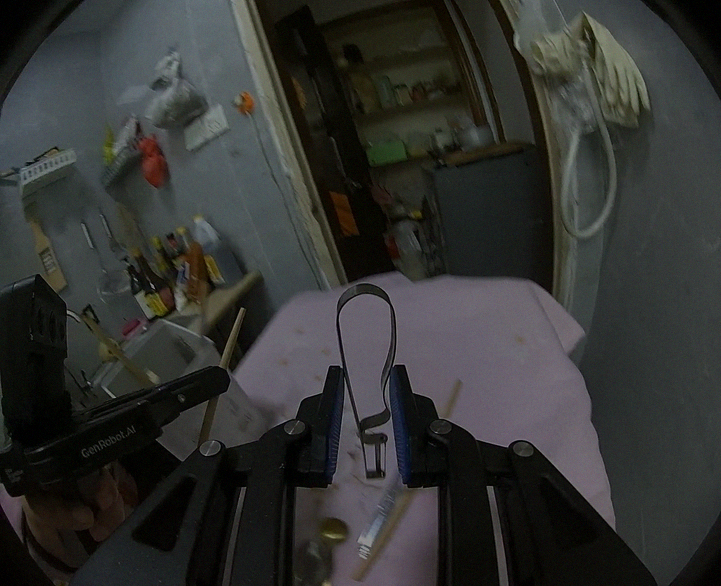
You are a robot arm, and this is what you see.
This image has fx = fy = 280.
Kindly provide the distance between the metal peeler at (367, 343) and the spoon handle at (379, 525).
~250 millimeters
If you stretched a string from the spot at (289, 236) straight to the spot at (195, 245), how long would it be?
~303 millimeters
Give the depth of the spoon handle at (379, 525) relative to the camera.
~181 millimeters
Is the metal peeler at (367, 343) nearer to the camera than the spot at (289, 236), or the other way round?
the metal peeler at (367, 343)
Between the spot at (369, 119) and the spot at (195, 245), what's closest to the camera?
the spot at (195, 245)
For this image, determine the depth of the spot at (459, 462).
~61 millimeters
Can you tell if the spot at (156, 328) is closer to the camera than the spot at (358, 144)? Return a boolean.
true
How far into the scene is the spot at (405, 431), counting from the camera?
~79 millimeters
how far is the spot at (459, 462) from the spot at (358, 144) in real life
~1702 millimeters
